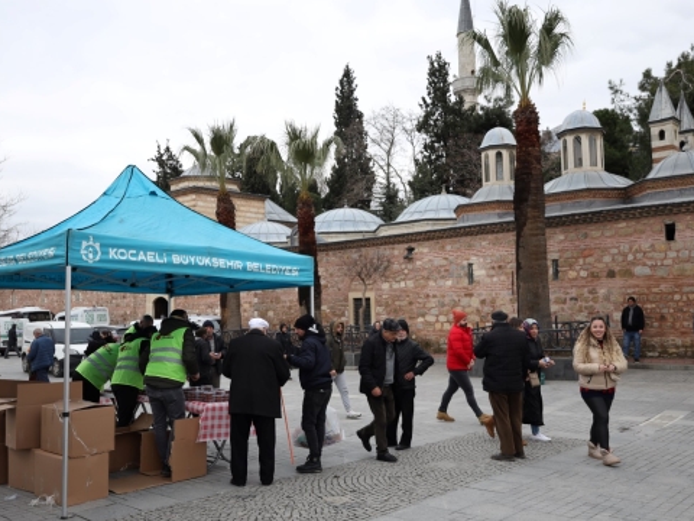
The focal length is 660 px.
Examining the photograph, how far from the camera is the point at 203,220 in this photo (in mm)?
8477

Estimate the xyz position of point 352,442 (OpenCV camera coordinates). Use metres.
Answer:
(0.07, 2.50, 9.09)

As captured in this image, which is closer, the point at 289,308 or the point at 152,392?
the point at 152,392

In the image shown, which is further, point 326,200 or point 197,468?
point 326,200

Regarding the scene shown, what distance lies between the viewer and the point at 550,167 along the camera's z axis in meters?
47.7

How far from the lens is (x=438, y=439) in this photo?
29.7 ft

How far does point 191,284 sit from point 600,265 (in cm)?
1394

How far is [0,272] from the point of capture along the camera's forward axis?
7.36 metres

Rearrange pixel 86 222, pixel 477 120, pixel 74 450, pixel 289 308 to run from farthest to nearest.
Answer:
pixel 477 120
pixel 289 308
pixel 86 222
pixel 74 450

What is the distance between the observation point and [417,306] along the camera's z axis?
2484 centimetres

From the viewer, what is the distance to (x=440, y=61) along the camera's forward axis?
163 feet

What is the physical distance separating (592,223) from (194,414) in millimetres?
16145

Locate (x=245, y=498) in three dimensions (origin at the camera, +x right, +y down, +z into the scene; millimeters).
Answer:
(-973, 2269, 6285)

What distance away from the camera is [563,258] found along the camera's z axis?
20938mm

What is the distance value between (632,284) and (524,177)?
5596 millimetres

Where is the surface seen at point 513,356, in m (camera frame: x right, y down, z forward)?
(1.92, 1.11, 7.59)

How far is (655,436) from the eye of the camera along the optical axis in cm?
909

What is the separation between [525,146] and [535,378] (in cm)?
937

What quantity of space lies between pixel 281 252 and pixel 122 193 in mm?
2120

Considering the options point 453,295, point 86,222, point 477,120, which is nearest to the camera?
point 86,222

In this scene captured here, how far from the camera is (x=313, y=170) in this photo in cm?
2147

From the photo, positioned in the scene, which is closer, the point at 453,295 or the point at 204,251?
the point at 204,251

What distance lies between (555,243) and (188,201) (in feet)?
80.1
